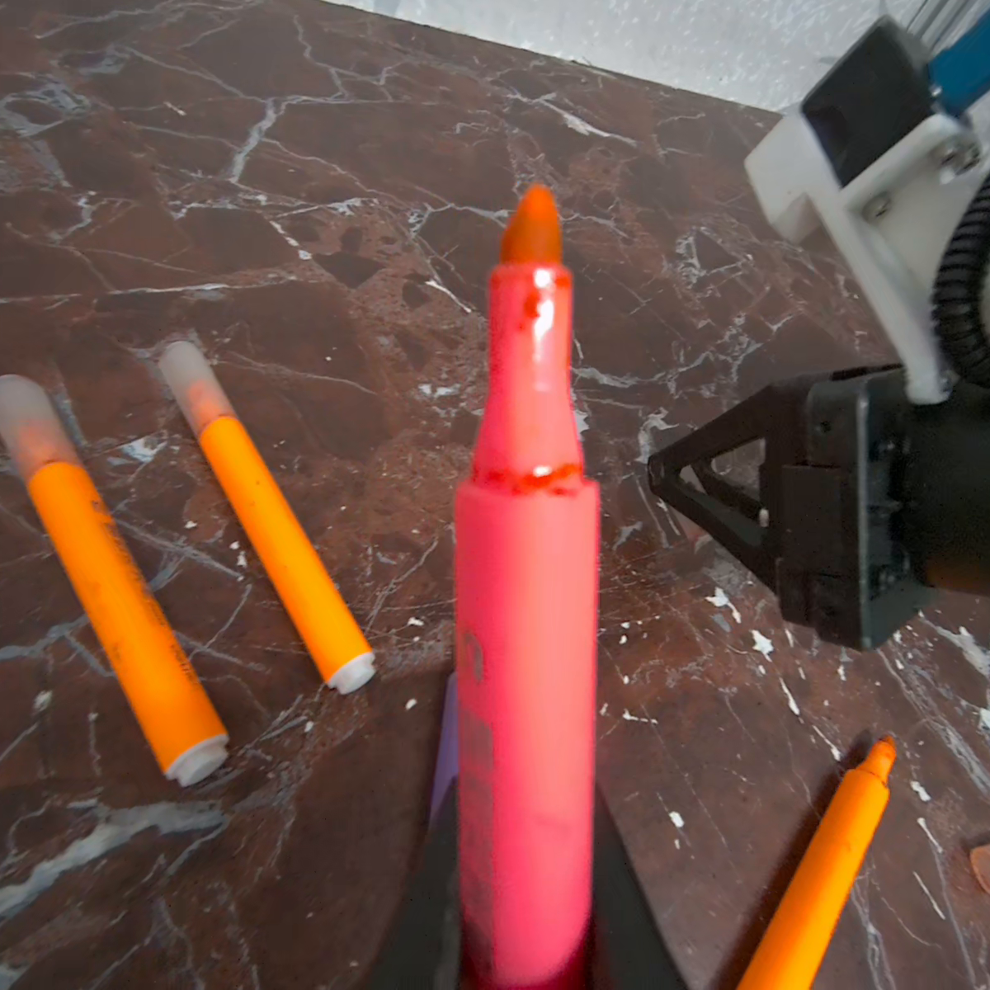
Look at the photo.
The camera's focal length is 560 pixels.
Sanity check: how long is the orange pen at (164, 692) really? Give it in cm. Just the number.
13.5
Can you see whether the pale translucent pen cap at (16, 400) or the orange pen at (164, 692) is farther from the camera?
pale translucent pen cap
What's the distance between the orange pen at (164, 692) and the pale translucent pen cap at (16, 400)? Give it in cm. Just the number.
10.4
